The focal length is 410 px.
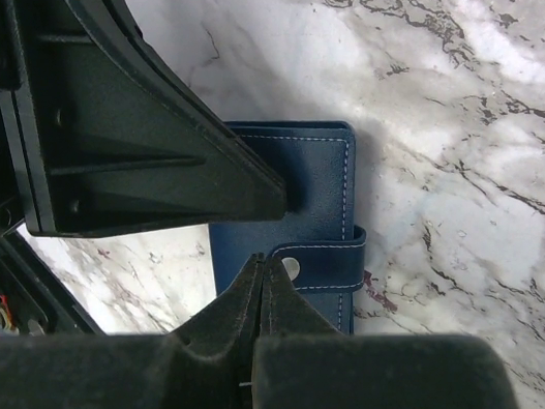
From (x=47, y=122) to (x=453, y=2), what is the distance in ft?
0.437

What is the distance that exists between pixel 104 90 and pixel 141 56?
1.6cm

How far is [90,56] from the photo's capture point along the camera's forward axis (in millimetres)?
126

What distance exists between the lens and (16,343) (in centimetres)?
3.4

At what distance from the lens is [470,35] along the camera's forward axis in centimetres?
12.9

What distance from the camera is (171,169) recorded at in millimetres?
144

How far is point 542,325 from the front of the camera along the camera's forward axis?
140 millimetres

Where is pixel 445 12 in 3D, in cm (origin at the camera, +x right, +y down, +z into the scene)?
(5.6, -6.3, 13.1)

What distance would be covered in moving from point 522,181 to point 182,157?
0.115 meters

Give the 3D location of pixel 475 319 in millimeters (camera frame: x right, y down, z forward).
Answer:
(79, 45, 153)

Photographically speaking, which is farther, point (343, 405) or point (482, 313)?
point (482, 313)

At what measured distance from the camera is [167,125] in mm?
137

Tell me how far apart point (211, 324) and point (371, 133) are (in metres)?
0.103

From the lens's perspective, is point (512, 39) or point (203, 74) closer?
point (512, 39)

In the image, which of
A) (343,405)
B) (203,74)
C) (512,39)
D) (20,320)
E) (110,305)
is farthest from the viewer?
(20,320)

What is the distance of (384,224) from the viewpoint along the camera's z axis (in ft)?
0.538

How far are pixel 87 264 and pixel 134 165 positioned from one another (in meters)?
0.210

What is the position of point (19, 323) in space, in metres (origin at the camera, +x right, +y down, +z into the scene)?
(-0.256, 0.120, 0.411)

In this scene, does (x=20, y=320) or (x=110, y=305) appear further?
(x=20, y=320)

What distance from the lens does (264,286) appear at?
110 millimetres

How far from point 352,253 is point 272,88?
7.8cm

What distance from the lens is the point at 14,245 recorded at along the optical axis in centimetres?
37.7

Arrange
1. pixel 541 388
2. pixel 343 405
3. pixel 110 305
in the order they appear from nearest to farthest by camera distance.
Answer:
pixel 343 405 < pixel 541 388 < pixel 110 305
